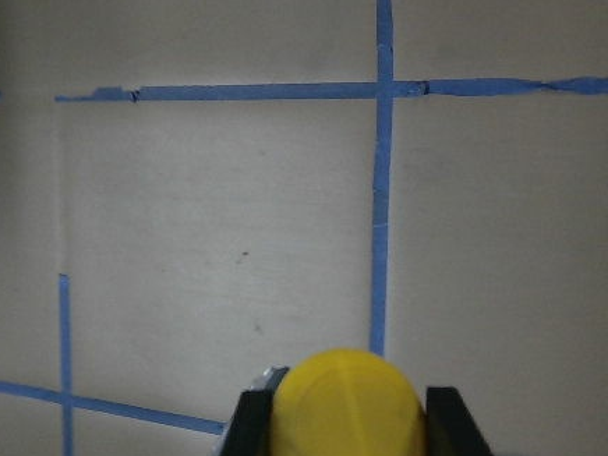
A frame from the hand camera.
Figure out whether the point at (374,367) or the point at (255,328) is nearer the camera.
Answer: The point at (374,367)
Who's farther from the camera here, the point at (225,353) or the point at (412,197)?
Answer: The point at (225,353)
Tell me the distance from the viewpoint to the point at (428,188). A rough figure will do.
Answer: 39 centimeters
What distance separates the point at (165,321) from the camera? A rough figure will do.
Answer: 47 centimeters
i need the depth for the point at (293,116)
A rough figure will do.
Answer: 41 centimeters
